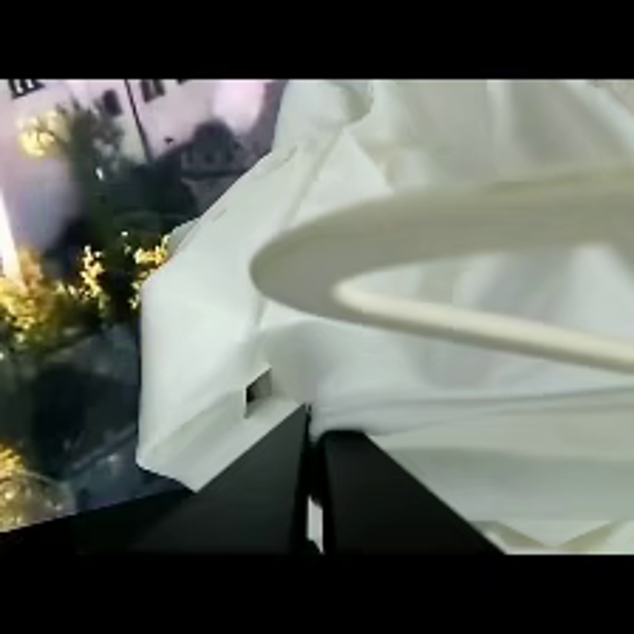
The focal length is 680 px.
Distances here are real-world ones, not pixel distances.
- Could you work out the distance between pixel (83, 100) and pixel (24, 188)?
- roughly 4.7 centimetres
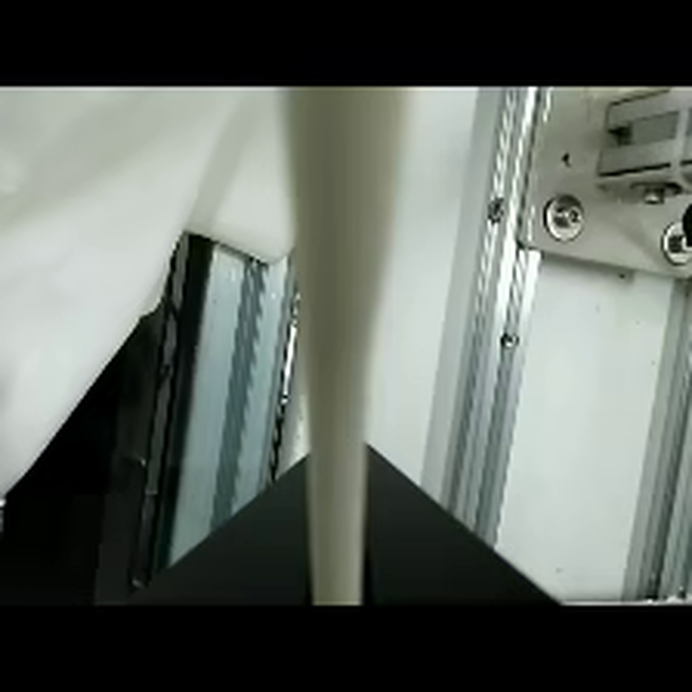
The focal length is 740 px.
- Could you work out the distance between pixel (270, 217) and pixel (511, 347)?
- roughly 12.5 centimetres
